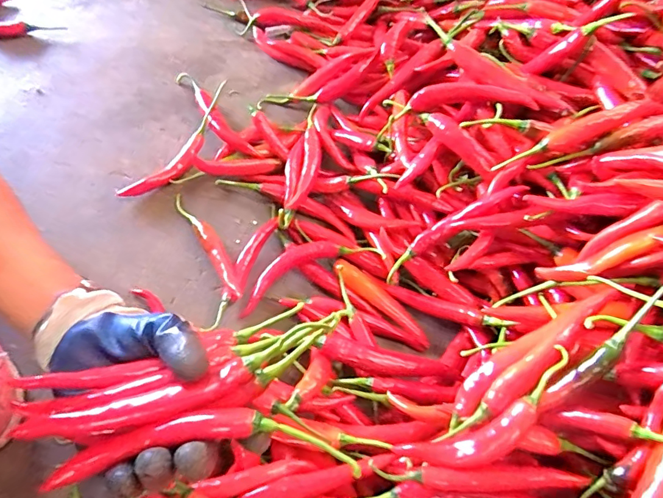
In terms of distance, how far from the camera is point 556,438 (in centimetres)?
30.0

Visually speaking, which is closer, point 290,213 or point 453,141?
point 453,141

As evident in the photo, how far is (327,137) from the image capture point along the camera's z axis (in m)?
0.528

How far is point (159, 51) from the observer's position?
61.7 centimetres

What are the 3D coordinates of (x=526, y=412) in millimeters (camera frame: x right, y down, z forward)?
(125, 105, 293)

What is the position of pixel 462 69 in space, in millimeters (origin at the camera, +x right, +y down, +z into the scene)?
(132, -181, 460)

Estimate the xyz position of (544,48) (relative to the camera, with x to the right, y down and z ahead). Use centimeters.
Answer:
(20.6, -19.3, 44.1)

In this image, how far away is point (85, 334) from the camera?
0.291 m

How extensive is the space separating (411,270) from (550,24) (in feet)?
0.891

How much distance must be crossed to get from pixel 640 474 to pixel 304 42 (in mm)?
584

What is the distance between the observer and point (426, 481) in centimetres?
30.3

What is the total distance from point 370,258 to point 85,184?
0.322 m

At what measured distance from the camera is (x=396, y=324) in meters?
0.443

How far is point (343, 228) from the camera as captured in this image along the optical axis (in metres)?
0.484

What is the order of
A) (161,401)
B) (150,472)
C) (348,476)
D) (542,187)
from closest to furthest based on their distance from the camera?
(150,472) → (161,401) → (348,476) → (542,187)

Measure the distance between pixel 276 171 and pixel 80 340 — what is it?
0.284 m

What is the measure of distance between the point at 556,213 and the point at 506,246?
0.059 metres

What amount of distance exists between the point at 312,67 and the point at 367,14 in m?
0.123

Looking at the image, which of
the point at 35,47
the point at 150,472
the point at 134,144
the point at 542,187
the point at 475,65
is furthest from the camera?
the point at 35,47

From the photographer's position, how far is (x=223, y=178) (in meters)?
0.504

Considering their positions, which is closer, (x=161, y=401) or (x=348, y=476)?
(x=161, y=401)

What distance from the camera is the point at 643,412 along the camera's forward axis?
285mm
